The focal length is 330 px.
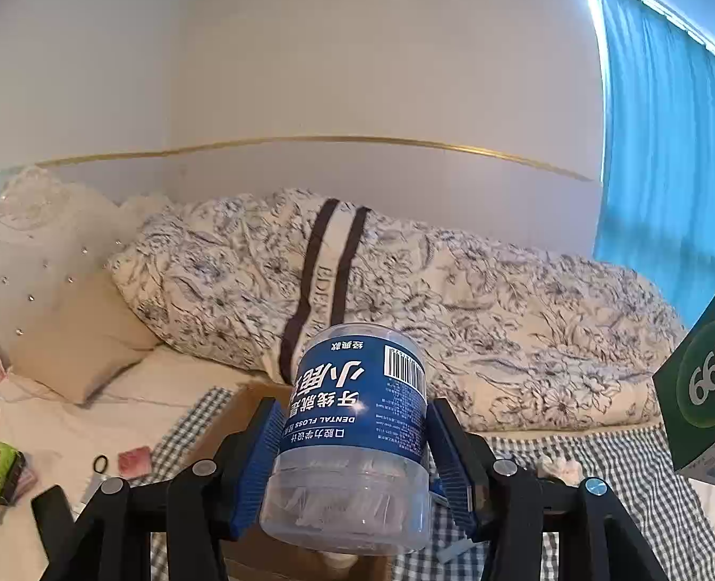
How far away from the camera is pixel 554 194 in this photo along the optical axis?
3.590ft

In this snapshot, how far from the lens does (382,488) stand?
0.081 metres

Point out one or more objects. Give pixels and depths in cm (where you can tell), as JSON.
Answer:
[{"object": "checkered blanket", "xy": [649, 507]}, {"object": "upside-down floss jar", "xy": [354, 436], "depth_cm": 9.0}]

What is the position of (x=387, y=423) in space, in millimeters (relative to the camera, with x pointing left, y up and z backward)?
(-9, -41, -96)

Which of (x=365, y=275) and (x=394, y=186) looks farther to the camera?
(x=394, y=186)

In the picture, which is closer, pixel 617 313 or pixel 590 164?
pixel 617 313

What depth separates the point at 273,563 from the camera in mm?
284

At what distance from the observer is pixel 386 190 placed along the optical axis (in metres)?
1.214

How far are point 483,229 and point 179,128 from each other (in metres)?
1.454

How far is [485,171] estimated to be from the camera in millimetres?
1128

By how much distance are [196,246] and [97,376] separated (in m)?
0.404

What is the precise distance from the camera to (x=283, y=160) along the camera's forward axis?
1248 millimetres

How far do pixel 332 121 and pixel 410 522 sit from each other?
133.6 cm

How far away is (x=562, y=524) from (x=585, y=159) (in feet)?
4.720

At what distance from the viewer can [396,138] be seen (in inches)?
45.63

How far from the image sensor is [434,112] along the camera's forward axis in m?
1.102

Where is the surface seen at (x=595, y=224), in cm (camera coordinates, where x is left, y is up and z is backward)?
(-99.1, 30.4, -108.7)

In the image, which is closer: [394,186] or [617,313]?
[617,313]
